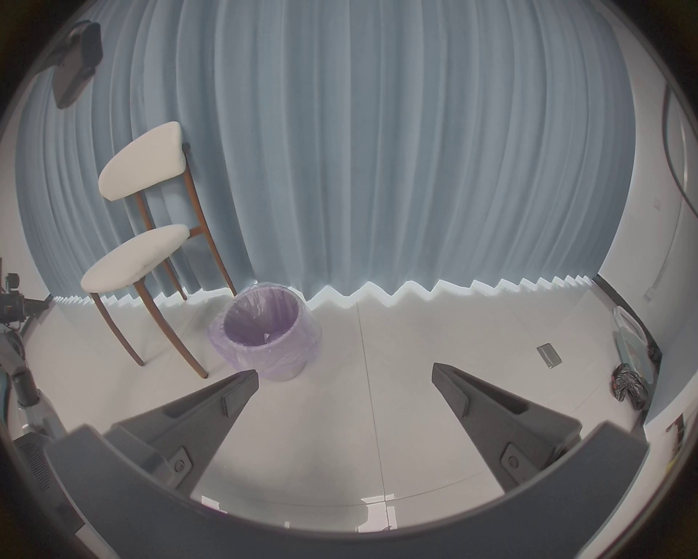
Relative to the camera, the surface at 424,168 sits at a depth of 52.3 cm.
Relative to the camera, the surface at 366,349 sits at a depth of 66.9 cm.
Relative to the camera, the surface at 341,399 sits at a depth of 51.7 cm.
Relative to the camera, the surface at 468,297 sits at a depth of 86.1 cm.
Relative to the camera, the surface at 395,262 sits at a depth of 74.1 cm.
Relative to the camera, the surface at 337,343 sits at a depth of 68.3 cm.
